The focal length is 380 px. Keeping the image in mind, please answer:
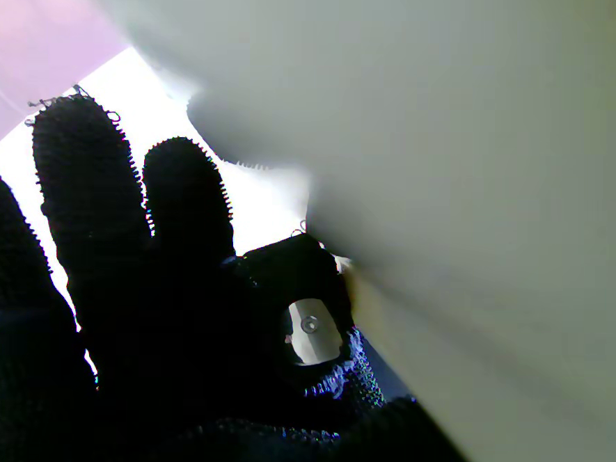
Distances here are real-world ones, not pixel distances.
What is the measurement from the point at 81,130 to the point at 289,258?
5.5cm

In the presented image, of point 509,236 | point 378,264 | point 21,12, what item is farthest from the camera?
point 21,12

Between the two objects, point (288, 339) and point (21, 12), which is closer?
point (288, 339)

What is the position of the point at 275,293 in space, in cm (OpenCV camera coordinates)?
(-0.8, 1.5, 9.1)

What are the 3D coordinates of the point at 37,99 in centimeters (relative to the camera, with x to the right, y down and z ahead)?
(-38.6, -18.9, 49.5)

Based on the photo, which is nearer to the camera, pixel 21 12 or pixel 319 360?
pixel 319 360

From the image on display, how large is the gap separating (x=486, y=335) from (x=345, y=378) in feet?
0.15

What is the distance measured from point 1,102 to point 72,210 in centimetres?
56.1

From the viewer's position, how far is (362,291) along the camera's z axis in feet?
0.29

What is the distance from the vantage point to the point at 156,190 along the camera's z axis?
9.2 centimetres

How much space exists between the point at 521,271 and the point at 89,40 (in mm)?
645

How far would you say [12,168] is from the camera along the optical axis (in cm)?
49.6

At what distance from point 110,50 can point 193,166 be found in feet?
1.92

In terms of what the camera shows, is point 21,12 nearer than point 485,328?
No

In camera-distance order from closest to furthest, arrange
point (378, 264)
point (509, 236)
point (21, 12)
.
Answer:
point (509, 236) → point (378, 264) → point (21, 12)

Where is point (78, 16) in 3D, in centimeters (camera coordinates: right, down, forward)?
(-32.4, -30.4, 49.6)

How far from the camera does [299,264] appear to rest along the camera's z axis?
0.09m

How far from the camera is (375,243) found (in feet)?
0.25

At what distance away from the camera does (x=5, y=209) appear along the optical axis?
67mm

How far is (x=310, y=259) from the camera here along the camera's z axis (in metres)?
0.09

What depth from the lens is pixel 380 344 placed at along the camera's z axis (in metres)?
0.09

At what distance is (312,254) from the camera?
9.4 cm
